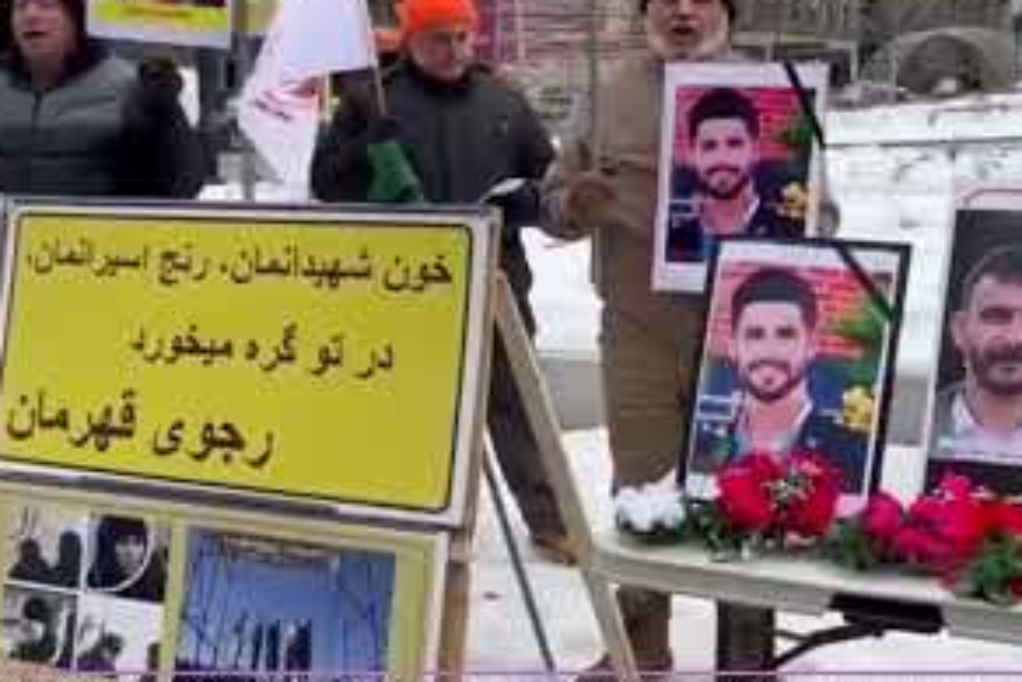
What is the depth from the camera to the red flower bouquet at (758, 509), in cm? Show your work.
Edge pixels: (693, 509), (839, 500)
Real span across the line of sight ≈ 28.0 cm
Apparent span = √((839 − 693)² + (509 − 500)²) = 146 px
Focal length ≈ 1480 px
Distance from the camera = focal length × real span / apparent span = 1480 × 28.0 / 146 = 283.8 cm
